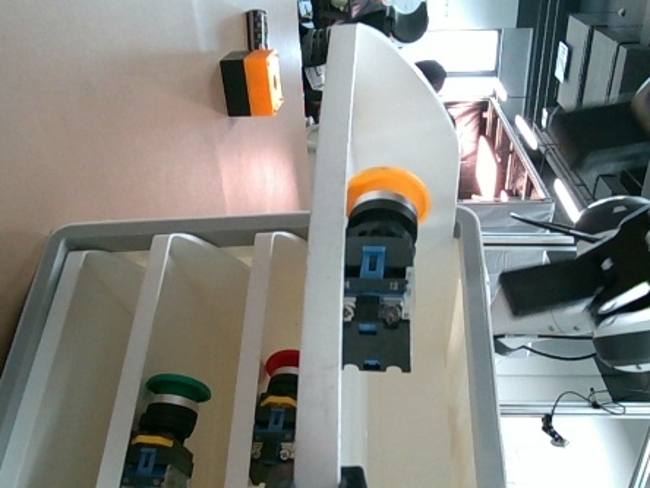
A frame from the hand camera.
Ranking pixel (486, 321) and pixel (215, 175) by distance from the camera, which comes out farther?
pixel (215, 175)
So how far away from us is pixel (196, 307) in this picture in m? Just the number.
0.403
depth check: pixel (369, 144) beyond pixel (634, 336)? Reply YES or NO.
NO.
Find the real distance, not the image one, between pixel (215, 175) and pixel (634, 336). In m, please. Just the number.
0.538
Work out how far pixel (486, 321) is from pixel (369, 144). In m, please. Just the number.
0.124
Using depth, how far is pixel (186, 308) from pixel (286, 326) in m? Just the number.
0.070
From this vantage point, how far off is pixel (286, 326) in m? Just the number.
0.388
Does pixel (186, 308) fall at a range of less than 0.66 m from the camera? Reply YES or NO.
YES.
